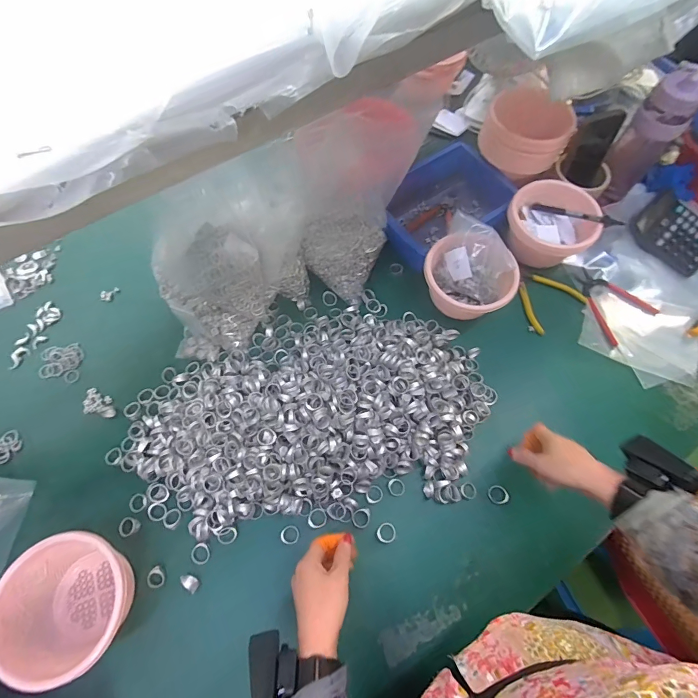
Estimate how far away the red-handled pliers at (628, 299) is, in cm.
71.6
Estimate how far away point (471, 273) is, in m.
0.611
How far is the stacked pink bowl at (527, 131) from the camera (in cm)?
74.3
